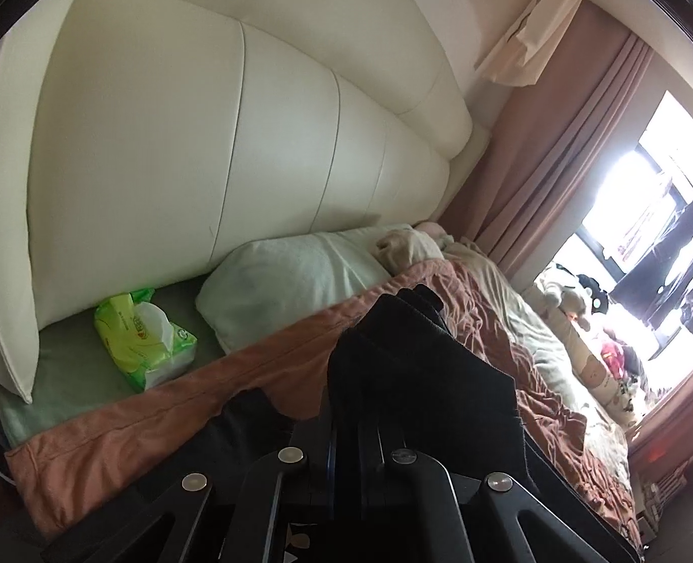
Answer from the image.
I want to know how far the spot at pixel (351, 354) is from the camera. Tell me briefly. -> 10.5 centimeters, roughly.
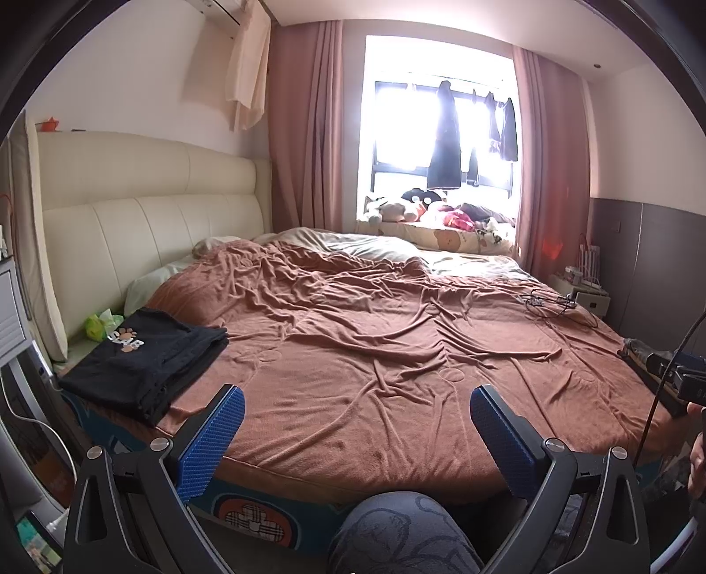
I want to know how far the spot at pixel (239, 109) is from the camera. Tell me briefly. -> 132.0 centimeters, roughly.
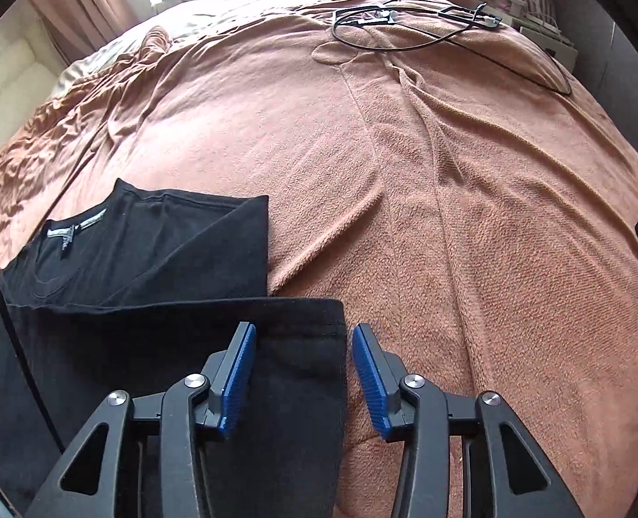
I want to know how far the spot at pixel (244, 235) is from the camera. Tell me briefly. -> 15.9 centimeters, roughly.
